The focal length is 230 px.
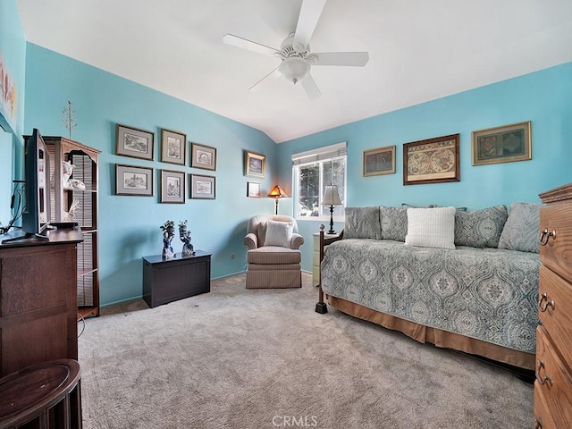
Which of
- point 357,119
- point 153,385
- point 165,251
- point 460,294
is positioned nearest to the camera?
point 153,385

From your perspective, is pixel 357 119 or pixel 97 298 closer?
pixel 97 298

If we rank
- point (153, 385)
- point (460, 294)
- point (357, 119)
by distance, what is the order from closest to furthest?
point (153, 385), point (460, 294), point (357, 119)

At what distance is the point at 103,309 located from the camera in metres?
2.47

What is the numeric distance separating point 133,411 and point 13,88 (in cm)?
223

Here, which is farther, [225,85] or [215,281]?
[215,281]

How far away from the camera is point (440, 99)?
270 centimetres

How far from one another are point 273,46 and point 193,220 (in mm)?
2337

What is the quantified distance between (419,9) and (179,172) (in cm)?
297

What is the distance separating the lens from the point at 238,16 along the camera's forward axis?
72.9 inches

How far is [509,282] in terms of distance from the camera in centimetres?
147

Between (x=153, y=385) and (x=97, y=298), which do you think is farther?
(x=97, y=298)

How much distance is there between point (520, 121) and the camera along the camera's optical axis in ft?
7.35

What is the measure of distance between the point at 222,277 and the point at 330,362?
2.40 metres

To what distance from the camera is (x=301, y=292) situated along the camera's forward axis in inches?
119

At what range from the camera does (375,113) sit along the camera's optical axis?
10.4ft

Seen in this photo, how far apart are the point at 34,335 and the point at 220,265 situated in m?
2.70

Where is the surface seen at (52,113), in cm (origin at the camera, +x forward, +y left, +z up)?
(222, 222, 96)

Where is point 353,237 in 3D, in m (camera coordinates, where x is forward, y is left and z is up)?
(2.84, -0.82, -0.28)

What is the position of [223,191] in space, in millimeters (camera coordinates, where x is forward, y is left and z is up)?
(3686, 978, 359)

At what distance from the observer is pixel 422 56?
2184 millimetres

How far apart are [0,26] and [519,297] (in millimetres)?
3498

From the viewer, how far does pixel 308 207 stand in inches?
162
